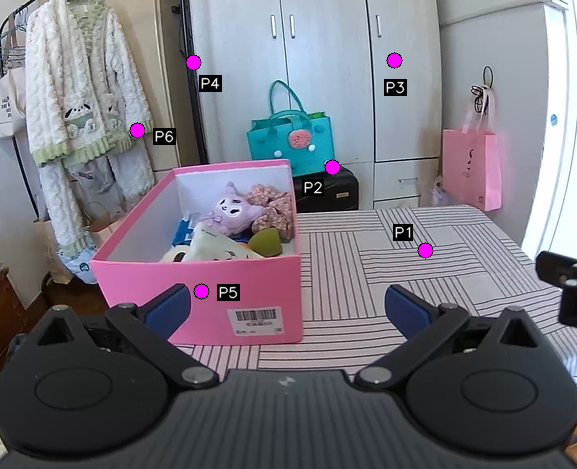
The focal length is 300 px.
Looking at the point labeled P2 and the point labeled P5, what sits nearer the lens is the point labeled P5.
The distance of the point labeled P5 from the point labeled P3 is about 1222 millimeters.
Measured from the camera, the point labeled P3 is 1057 millimeters away.
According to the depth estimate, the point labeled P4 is 1019 millimeters from the camera.
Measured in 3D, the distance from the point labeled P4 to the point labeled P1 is 1088 millimeters.
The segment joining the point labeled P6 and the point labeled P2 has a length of 775 millimeters.
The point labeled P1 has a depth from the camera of 426 millimeters.
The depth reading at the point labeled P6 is 1047 millimeters.
